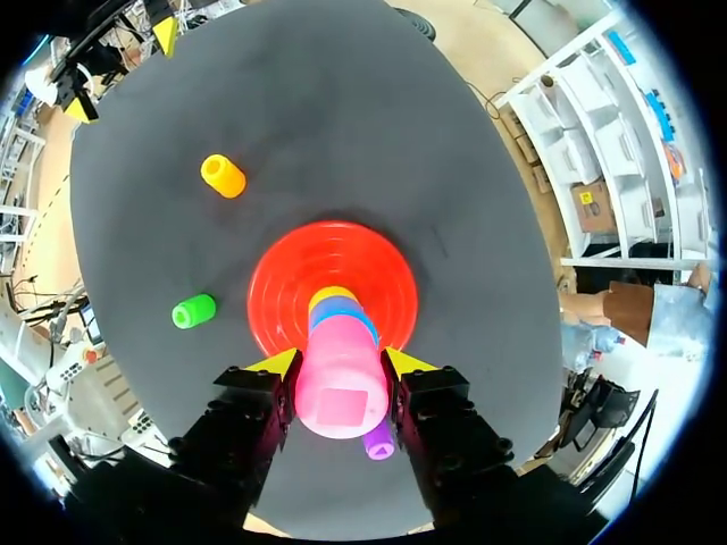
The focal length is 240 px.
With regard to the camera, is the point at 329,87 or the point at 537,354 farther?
the point at 537,354

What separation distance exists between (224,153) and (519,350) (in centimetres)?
46.5

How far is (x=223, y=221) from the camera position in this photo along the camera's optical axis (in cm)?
22.9

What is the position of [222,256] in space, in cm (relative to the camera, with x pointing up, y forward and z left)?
(1.0, 23.0, 13.6)

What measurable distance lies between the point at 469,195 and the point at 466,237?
52mm

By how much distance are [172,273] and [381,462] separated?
14.49 inches

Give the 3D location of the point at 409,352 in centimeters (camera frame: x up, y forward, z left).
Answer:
(-9.8, 25.2, -6.7)

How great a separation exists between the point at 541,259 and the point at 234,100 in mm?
469

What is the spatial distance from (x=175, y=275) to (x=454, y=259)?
32.1 centimetres

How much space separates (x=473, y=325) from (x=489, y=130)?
0.872 feet

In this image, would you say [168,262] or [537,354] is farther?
[537,354]

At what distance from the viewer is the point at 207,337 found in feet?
0.752

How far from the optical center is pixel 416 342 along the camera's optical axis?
253 millimetres

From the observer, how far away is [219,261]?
0.753ft

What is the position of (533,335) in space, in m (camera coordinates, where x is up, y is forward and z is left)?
(-0.105, 0.271, -0.274)

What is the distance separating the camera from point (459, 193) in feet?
0.830

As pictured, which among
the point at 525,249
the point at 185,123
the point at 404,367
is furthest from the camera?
the point at 525,249

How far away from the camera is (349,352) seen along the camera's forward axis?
0.283ft

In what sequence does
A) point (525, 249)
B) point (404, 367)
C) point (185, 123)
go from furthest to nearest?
1. point (525, 249)
2. point (185, 123)
3. point (404, 367)

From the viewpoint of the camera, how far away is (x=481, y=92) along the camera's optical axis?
3.341 ft

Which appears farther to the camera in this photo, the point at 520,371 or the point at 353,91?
the point at 520,371

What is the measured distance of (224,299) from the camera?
23.1cm

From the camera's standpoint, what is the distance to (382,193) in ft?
0.802
